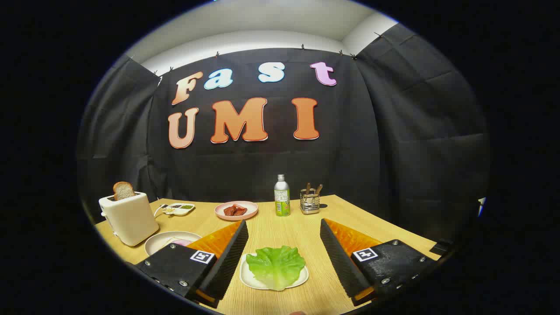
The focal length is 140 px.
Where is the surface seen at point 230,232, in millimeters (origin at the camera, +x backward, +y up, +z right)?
(-114, -75, -50)

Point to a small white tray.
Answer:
(248, 277)

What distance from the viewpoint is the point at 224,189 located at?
0.866 meters

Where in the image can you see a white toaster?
(128, 217)

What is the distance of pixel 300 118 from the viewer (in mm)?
842

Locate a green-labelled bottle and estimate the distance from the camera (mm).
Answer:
(282, 196), 558 mm

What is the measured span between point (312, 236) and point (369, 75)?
4.023 feet

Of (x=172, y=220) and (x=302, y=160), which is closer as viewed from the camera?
(x=172, y=220)

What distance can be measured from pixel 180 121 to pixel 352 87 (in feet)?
4.202

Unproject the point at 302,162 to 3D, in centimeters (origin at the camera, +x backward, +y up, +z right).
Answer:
(-86.6, 0.6, 11.2)

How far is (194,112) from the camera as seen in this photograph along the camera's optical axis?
819 millimetres

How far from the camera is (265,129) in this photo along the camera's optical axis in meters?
0.843

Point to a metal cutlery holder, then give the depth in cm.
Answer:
(309, 201), 57.4 cm

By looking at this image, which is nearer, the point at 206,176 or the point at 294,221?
the point at 294,221

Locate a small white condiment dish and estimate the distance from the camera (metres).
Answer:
(178, 208), 0.548 metres

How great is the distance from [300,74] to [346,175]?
858 millimetres

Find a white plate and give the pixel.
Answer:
[162,240]

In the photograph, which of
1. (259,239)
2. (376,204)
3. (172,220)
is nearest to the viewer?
(259,239)

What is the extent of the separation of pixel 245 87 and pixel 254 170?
64.6 centimetres

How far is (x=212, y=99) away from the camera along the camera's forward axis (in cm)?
81.8

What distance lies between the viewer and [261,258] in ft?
0.671

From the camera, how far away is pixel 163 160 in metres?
0.860

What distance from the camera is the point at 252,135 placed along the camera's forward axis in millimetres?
842
